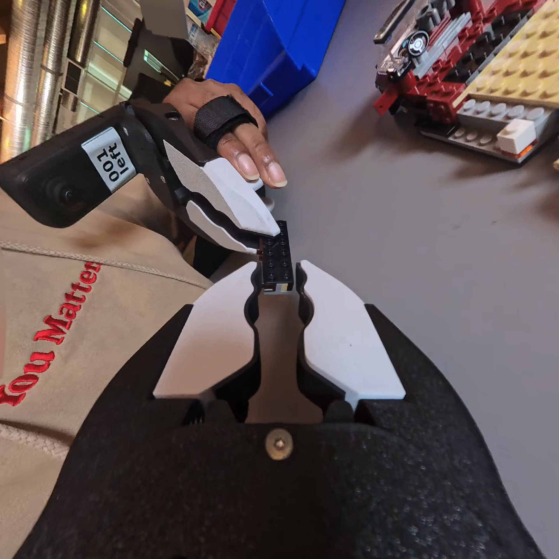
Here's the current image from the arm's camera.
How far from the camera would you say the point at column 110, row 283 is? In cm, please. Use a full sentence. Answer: Along the camera's viewing axis, the point at column 110, row 283 is 22.3cm out.
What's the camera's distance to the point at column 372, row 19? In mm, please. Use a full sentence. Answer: The point at column 372, row 19 appears at a camera distance of 251mm.
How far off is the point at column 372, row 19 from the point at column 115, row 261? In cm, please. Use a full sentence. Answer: The distance separating the point at column 115, row 261 and the point at column 372, row 19 is roughly 37.0cm.
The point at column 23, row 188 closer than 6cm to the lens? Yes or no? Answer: No.
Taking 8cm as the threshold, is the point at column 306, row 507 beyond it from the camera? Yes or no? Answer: No.
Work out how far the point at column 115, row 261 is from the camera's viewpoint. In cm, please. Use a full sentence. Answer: Measured from the camera, the point at column 115, row 261 is 23.2cm away.
